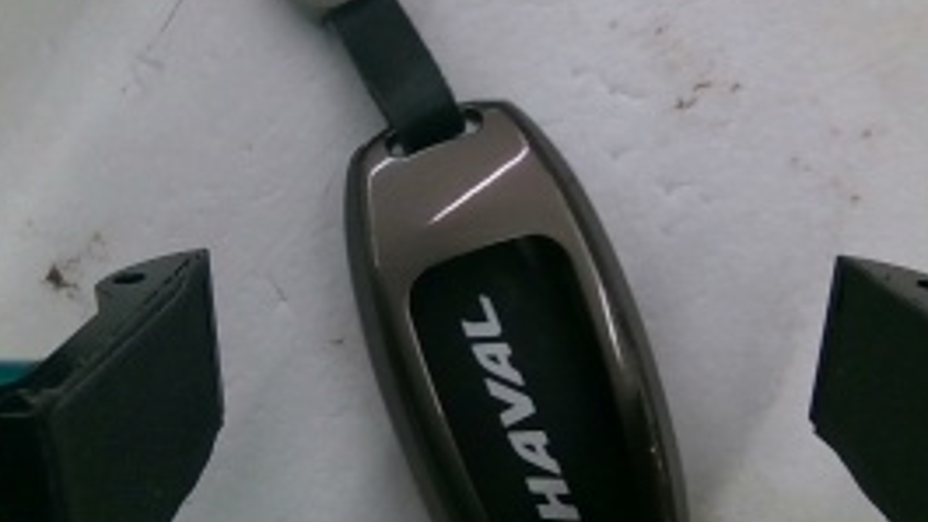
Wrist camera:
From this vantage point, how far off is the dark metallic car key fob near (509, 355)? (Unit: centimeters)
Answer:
About 11.4 cm.
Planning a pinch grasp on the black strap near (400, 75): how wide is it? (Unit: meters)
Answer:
About 0.011 m.
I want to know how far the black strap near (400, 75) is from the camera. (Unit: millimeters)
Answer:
About 122 mm.
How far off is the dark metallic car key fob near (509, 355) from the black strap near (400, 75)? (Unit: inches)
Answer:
About 1.9 in.
